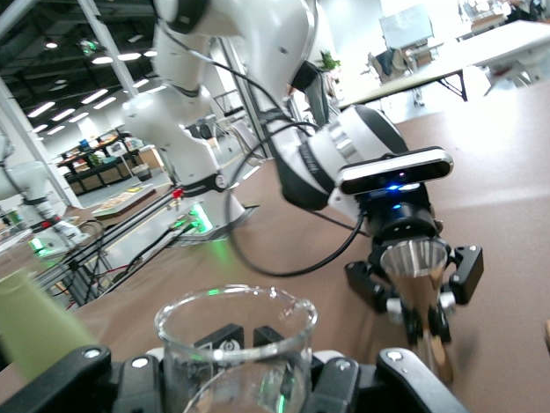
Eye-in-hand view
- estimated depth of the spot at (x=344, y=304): 48 centimetres
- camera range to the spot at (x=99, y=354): 10 centimetres
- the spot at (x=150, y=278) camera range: 80 centimetres
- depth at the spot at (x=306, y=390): 10 centimetres
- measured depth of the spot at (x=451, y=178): 71 centimetres
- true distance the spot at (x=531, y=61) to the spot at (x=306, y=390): 252 centimetres
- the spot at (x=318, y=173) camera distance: 43 centimetres
